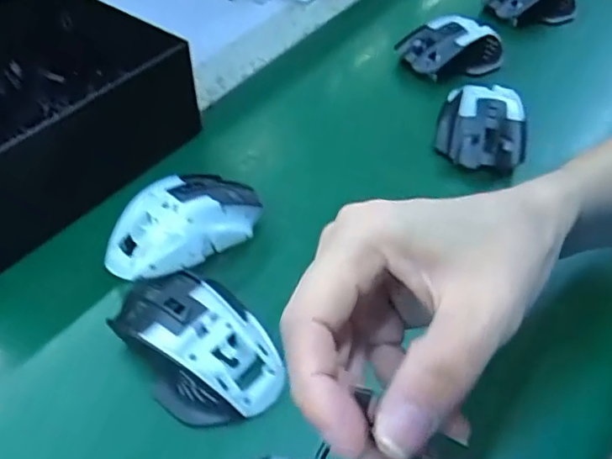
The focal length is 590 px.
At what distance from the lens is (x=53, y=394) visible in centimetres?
35.9

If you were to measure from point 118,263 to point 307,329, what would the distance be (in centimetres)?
25.3

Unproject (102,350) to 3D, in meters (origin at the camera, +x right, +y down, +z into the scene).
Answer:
(-0.128, 0.077, 0.374)

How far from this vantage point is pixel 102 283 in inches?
15.96

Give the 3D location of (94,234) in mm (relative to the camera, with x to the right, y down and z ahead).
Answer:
(-161, 4, 450)

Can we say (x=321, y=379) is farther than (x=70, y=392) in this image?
No

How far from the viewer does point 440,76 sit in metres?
0.57

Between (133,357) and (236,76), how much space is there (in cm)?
30.6

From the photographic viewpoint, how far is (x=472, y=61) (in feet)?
1.92

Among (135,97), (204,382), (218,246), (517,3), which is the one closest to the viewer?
(204,382)

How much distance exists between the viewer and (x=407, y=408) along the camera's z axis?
0.516 ft

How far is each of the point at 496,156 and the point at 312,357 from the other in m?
0.36

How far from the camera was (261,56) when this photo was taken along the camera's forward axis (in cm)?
60.1

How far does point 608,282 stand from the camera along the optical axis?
1.419 feet

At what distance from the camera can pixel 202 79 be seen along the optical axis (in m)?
0.57

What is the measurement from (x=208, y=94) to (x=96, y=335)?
0.26 metres

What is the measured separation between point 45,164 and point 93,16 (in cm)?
14.4

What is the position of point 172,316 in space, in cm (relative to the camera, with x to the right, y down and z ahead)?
(-7.9, 5.2, 35.1)

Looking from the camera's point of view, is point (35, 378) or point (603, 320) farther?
point (603, 320)

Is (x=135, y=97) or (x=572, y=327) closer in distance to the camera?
(x=572, y=327)

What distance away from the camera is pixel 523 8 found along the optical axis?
2.064 feet

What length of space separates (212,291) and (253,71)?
29.3 centimetres

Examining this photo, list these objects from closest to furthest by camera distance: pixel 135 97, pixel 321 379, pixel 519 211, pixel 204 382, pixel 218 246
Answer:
pixel 321 379, pixel 519 211, pixel 204 382, pixel 218 246, pixel 135 97
